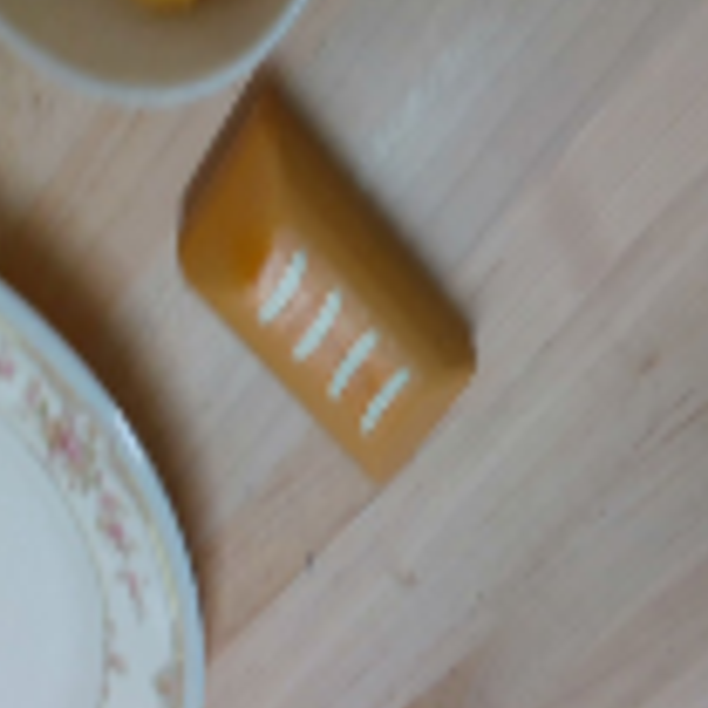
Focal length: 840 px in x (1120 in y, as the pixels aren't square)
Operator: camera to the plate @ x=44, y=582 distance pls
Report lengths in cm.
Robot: approx. 33.6cm
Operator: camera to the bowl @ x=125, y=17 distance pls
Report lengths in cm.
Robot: approx. 23.7cm
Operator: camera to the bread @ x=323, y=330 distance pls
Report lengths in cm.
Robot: approx. 26.0cm
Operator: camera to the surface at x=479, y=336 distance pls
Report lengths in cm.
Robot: approx. 28.7cm
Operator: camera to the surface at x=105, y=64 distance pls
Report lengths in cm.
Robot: approx. 23.3cm
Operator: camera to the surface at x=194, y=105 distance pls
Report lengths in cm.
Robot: approx. 25.8cm
